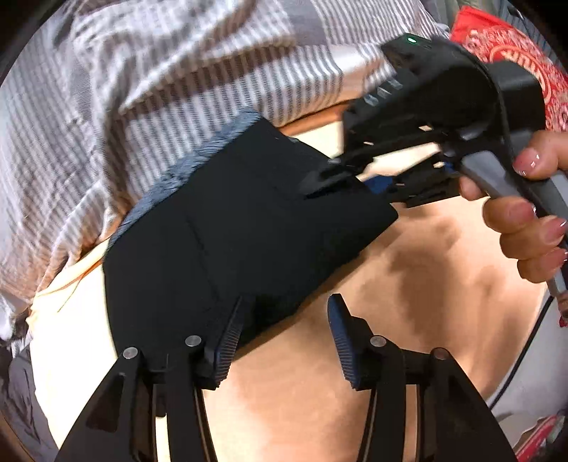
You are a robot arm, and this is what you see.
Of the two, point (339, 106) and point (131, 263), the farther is point (339, 106).
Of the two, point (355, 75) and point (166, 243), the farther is point (355, 75).
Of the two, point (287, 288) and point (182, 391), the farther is point (287, 288).
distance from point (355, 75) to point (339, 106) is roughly 2.3 in
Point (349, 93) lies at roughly 10.4 in from the camera.
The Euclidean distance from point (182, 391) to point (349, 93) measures 14.5 in.
